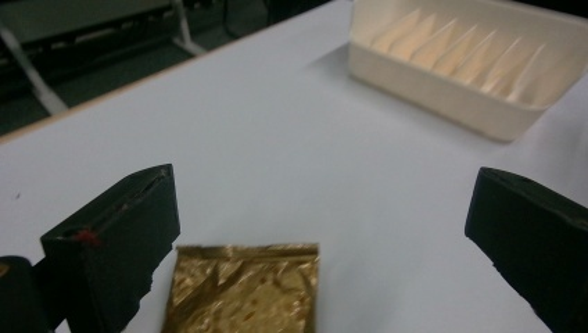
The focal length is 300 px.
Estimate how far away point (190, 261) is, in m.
0.19
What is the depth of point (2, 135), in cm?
124.9
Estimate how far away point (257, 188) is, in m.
0.27
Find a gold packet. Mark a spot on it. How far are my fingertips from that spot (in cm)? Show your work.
Where the fingertips would meet: at (319, 186), depth ≈ 11.4 cm
Gold packet: at (243, 287), depth ≈ 18.1 cm
Ahead = object depth - fingertip depth = 18.1 - 11.4 = 6.7 cm
Right of the fingertips ≈ -4.0 cm
Down from the fingertips ≈ 6.5 cm
Total distance = √(ahead² + right² + down²) = √(6.7² + (-4.0)² + 6.5²) = 10.2 cm
